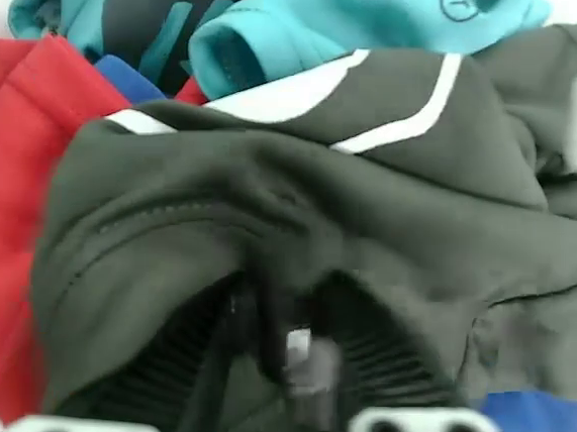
Query: is the blue fabric shirt at pixel (531, 423) closer than 30cm to the camera
Result: Yes
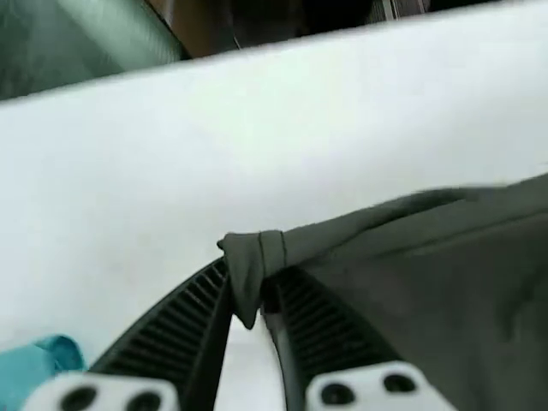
Query: is the spot at (487, 35) closer than 50cm to the camera
Result: Yes
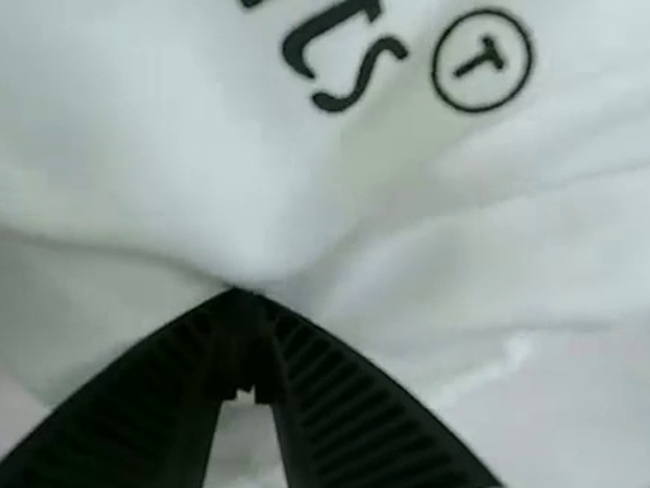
Query: is the white shirt at pixel (32, 81) closer than 6cm to the camera
Result: No
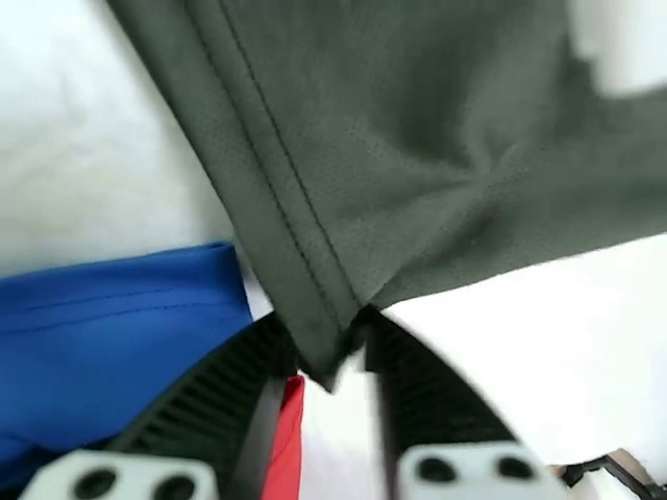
Query: is the blue cloth at pixel (105, 333) closer than 29cm to the camera
Result: Yes
